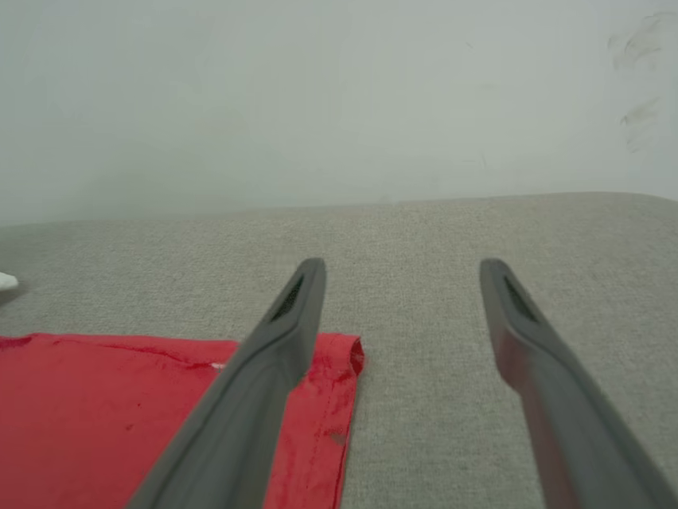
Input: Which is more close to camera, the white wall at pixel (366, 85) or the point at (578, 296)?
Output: The point at (578, 296).
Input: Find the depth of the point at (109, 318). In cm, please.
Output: 29.2 centimetres.
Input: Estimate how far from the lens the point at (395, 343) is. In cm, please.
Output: 23.3 centimetres.
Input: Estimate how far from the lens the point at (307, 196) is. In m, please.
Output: 0.592 metres.
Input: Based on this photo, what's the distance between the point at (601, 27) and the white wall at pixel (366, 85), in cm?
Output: 29.2 centimetres.
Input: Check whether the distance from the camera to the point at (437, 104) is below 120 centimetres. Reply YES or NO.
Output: YES.
